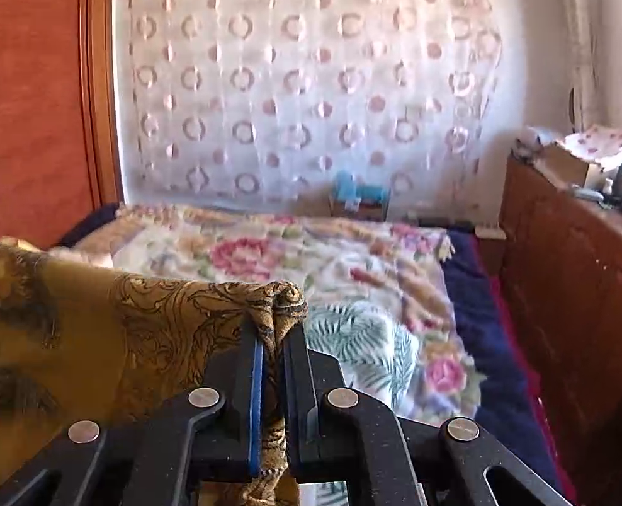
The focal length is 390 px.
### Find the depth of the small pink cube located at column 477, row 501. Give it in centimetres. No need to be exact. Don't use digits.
Small pink cube not visible

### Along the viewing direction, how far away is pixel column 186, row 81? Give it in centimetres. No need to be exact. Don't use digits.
Two hundred seven centimetres

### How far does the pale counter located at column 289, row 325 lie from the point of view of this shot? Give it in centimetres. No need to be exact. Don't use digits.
No pale counter in this image

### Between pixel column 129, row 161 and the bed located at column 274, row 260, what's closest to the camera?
The bed located at column 274, row 260

